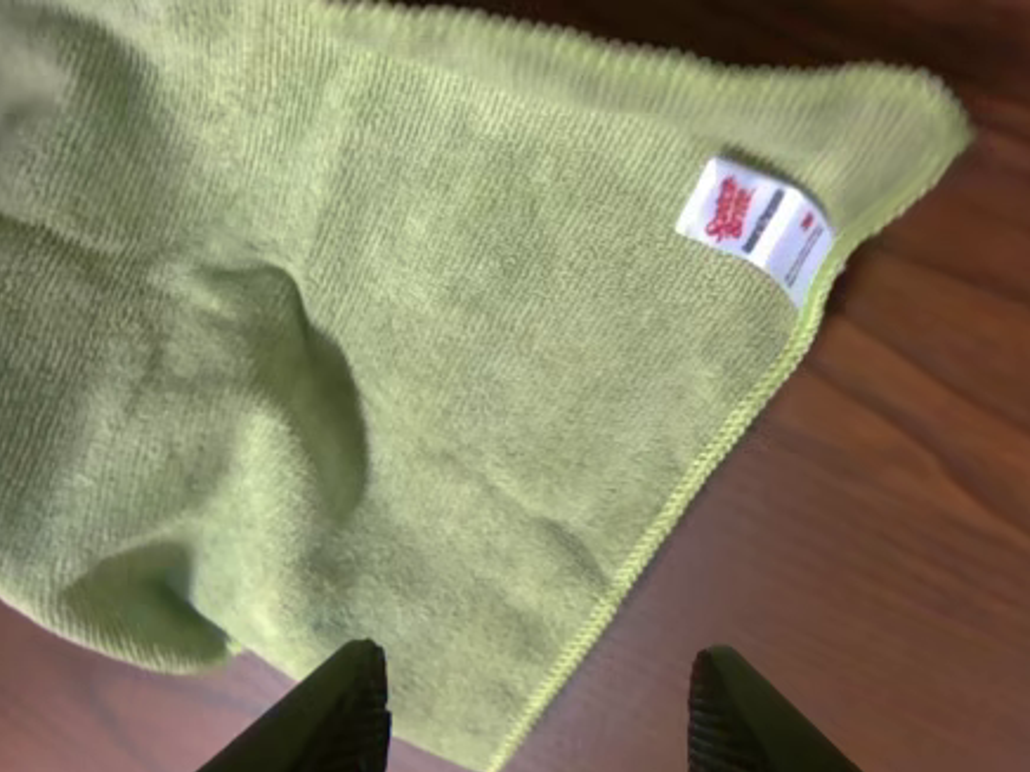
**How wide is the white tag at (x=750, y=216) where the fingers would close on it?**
19 mm

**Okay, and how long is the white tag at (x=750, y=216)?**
34 mm

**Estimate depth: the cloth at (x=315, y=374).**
216 mm

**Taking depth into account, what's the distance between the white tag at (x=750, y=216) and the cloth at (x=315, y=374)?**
123 mm

